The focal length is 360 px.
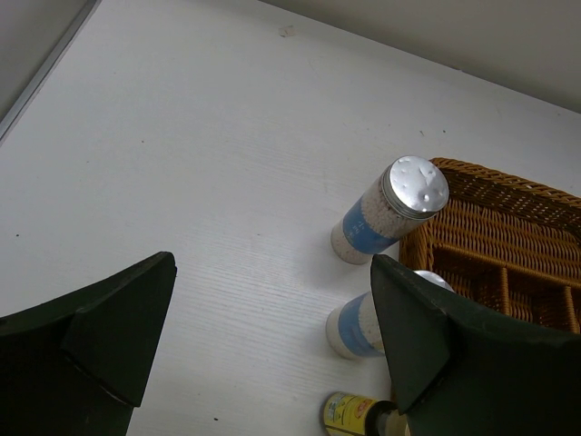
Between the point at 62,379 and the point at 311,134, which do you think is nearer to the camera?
the point at 62,379

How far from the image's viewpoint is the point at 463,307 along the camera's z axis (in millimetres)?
88

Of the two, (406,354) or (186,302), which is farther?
(186,302)

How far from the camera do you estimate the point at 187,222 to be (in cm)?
40.3

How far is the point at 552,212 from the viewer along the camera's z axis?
19.01 inches

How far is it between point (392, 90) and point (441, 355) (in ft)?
1.80

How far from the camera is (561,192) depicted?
467mm

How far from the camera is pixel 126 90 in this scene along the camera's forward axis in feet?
1.50

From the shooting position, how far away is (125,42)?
0.49 m

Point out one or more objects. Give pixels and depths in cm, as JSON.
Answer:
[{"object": "yellow-labelled bottle", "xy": [349, 412], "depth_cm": 29.3}, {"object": "wicker tray", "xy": [517, 236], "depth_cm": 48.7}, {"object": "silver-topped shaker", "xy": [390, 209], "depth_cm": 30.4}, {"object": "white table", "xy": [182, 136], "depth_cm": 44.6}]

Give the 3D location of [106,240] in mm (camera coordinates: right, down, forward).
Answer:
(-188, 20, 376)

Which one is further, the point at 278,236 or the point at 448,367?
the point at 278,236

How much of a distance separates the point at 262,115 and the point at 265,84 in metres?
0.06

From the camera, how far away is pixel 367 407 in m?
0.28

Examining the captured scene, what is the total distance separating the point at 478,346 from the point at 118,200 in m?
0.40

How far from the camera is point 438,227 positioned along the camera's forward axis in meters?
0.46

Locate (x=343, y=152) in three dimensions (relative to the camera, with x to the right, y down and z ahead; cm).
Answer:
(8.2, -9.5, 48.9)

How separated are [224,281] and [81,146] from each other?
0.759 feet
